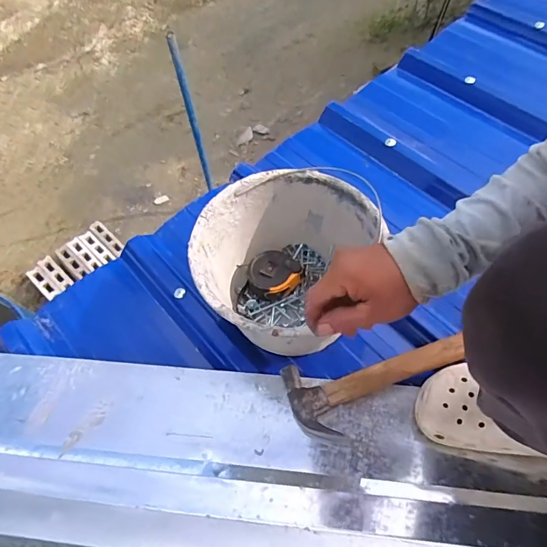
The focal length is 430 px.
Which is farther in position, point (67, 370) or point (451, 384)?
point (67, 370)

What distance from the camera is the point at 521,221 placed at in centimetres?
36.4

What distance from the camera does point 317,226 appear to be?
26.80 inches

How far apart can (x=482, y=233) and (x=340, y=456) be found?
1.144 ft

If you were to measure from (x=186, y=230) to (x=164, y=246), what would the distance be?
0.054 m

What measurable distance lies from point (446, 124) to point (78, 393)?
84.5 cm

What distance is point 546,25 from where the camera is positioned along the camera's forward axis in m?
0.975

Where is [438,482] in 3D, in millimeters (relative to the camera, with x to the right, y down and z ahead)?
(206, 260, 531)

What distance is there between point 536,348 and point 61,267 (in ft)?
9.138

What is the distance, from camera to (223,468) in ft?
1.835

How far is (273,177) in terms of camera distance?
0.630 meters

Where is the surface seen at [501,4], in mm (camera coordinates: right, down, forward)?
(560, -661, 1046)

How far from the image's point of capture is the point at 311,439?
1.898ft

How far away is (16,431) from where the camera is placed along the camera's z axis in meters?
0.606

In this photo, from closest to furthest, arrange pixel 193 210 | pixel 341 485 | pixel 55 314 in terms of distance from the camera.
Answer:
pixel 341 485, pixel 55 314, pixel 193 210

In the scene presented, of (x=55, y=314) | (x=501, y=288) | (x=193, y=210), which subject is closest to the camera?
(x=501, y=288)

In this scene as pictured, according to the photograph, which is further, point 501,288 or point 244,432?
point 244,432

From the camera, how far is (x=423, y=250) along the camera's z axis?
0.381 meters

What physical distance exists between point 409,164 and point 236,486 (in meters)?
0.641

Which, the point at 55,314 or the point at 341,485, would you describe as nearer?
the point at 341,485

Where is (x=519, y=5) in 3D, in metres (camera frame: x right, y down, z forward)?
(0.600, -0.652, 1.037)

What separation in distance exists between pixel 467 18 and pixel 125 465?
1182mm

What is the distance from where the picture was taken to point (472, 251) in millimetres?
371
